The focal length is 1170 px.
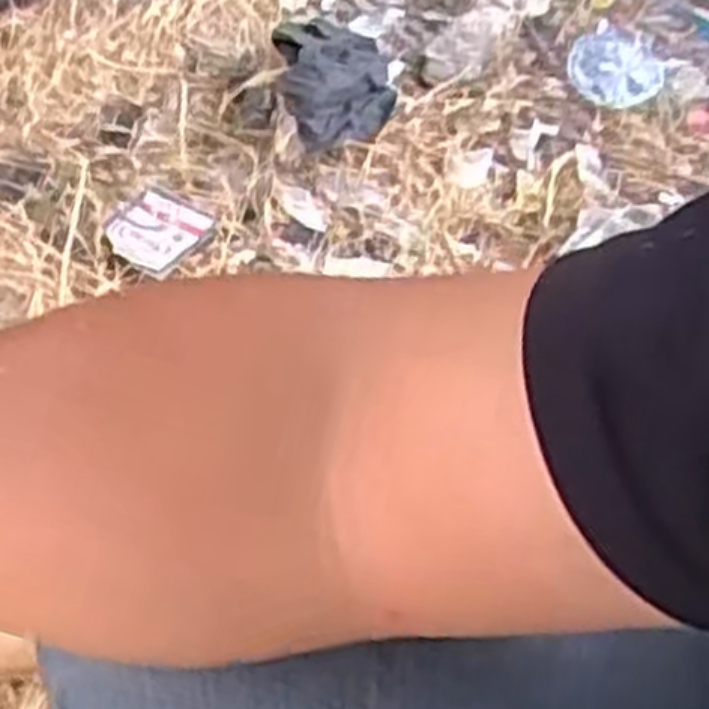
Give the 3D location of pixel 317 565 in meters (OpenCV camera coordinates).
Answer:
(-0.010, 0.057, 0.318)

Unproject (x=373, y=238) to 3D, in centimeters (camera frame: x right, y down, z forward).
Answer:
(1.4, -9.6, 96.7)

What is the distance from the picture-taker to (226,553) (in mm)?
320

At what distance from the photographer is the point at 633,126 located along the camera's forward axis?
1.090 m

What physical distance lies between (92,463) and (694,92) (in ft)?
3.062

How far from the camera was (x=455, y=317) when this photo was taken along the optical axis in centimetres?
31.8

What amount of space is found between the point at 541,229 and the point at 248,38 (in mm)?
351

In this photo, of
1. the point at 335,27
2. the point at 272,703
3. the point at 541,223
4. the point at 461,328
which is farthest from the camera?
the point at 335,27

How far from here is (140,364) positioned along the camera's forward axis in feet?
1.081

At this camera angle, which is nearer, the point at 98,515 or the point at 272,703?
the point at 98,515

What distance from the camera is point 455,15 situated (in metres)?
1.165

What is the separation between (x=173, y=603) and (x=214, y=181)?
697 millimetres

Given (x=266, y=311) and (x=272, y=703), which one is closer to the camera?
(x=266, y=311)

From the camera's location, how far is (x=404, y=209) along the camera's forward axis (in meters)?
0.972

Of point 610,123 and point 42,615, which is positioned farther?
point 610,123

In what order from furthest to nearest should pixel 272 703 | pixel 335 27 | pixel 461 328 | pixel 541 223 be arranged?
pixel 335 27, pixel 541 223, pixel 272 703, pixel 461 328

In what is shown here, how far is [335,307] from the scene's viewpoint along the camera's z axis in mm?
339

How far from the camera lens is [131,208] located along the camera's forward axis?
95.3 centimetres

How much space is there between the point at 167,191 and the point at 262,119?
107 millimetres

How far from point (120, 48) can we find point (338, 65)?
233 millimetres

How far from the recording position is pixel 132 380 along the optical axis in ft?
1.077

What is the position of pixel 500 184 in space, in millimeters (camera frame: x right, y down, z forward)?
(125, -148, 1022)

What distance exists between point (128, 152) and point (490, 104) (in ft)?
1.096
